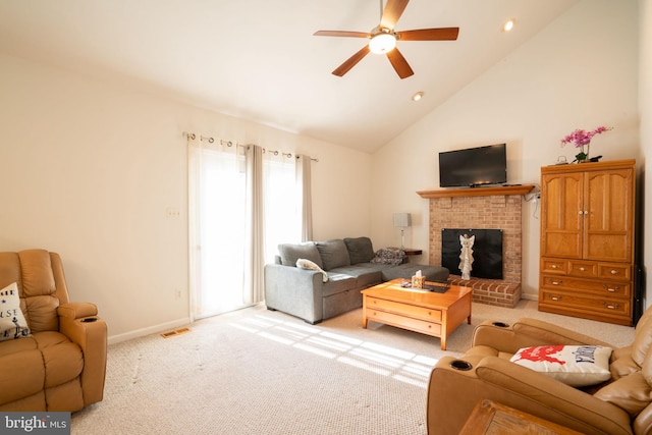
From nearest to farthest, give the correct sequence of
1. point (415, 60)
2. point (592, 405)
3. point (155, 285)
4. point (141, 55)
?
point (592, 405) → point (141, 55) → point (155, 285) → point (415, 60)

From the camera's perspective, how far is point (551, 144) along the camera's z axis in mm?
4688

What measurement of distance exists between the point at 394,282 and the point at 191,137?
320cm

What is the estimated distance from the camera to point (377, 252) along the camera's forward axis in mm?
5855

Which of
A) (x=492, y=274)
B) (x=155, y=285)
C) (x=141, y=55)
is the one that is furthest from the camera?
(x=492, y=274)

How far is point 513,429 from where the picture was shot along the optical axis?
110 centimetres

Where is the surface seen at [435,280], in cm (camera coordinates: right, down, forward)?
(169, 97, 480)

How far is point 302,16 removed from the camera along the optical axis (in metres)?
3.13

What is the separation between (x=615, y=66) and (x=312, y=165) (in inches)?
178

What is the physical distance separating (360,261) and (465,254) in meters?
1.78

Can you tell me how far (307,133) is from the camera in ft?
17.6

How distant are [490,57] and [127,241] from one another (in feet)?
18.8

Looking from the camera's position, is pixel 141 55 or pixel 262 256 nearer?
pixel 141 55

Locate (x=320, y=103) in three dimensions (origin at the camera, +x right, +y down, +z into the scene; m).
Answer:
(-0.08, -1.68, 4.59)

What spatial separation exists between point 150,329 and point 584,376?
3809mm

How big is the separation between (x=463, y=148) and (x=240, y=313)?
4.59 metres

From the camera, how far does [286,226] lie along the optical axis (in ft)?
16.6

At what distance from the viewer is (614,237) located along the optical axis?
378 cm

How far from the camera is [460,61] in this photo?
470 cm

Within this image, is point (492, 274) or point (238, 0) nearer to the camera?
point (238, 0)

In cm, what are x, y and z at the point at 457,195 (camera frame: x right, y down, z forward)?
(228, -39, 538)

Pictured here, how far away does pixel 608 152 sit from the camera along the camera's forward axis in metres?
4.24

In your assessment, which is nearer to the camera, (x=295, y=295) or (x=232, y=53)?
(x=232, y=53)
